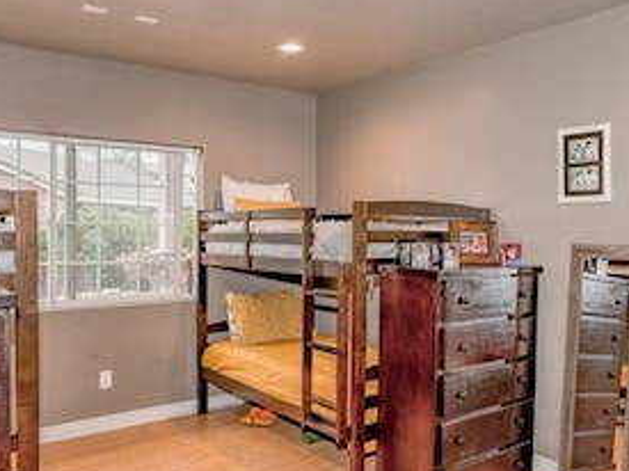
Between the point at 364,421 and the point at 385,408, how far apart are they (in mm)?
145

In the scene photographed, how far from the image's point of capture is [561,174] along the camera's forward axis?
3362mm

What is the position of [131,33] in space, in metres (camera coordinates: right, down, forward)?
(-1.01, -1.13, 3.91)

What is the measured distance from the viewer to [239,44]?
4.04 m

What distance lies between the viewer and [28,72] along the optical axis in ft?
14.3

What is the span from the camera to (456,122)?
406cm

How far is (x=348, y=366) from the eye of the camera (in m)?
3.40

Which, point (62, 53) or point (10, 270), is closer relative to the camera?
point (10, 270)

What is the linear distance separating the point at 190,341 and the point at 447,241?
2.27 meters

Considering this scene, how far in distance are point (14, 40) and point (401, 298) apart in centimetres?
285

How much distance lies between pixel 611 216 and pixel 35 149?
3634 millimetres

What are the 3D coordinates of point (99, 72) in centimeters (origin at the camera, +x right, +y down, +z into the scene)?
(-140, -107, 458)

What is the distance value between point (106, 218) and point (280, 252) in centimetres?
142

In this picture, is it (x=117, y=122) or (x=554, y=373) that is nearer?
(x=554, y=373)

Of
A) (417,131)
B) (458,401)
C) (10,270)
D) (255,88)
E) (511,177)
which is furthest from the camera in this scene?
(255,88)

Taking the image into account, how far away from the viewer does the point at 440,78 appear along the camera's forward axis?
13.8 ft

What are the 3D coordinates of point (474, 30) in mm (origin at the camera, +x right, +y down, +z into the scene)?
(919, -1136, 3589)

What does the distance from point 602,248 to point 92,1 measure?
283cm

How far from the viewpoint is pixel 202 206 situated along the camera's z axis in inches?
196

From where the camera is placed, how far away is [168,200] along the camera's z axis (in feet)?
16.2

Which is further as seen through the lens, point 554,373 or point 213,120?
point 213,120

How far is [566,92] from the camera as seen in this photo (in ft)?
11.0

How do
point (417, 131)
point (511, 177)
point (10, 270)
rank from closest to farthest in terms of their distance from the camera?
1. point (10, 270)
2. point (511, 177)
3. point (417, 131)
